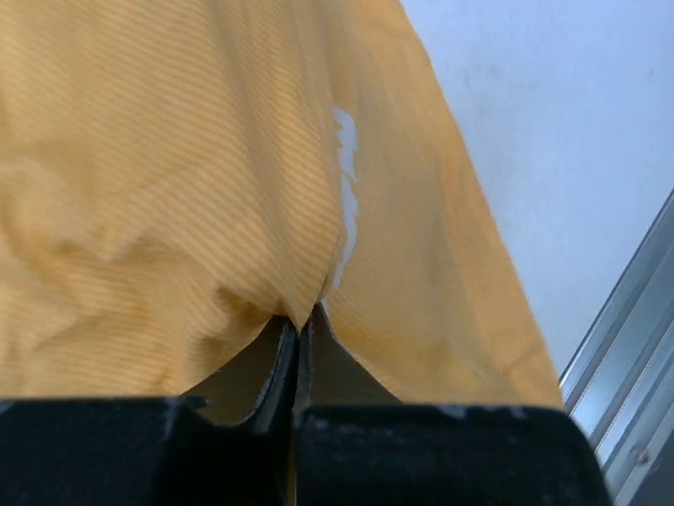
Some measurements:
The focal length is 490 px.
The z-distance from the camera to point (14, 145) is 19.1 centimetres.
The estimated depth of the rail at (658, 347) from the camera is 34.5 centimetres.
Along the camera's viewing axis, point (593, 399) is 34.0 centimetres out.
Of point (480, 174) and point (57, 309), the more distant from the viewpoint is point (480, 174).
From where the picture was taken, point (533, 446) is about 3.2 centimetres away.
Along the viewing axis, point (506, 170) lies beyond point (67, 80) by 14.7 centimetres.
